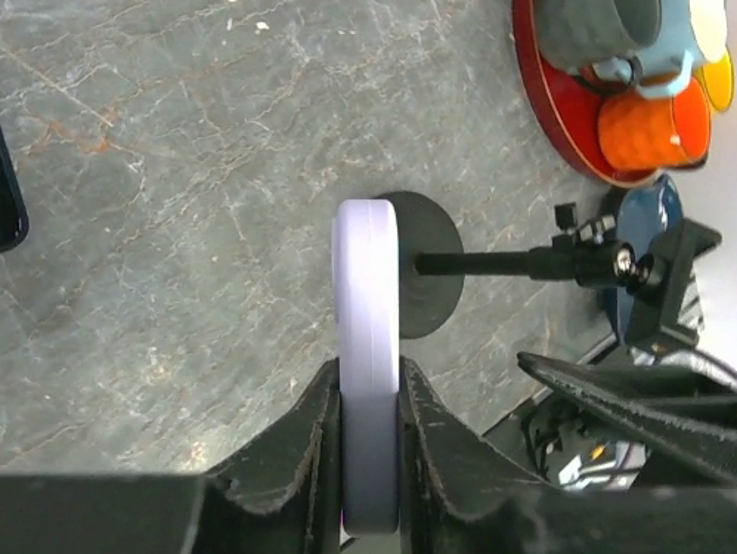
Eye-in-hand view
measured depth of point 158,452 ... 0.327m
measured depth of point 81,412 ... 0.303m
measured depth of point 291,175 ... 0.388m
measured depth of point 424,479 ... 0.071m
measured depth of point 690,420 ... 0.174m
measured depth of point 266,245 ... 0.375m
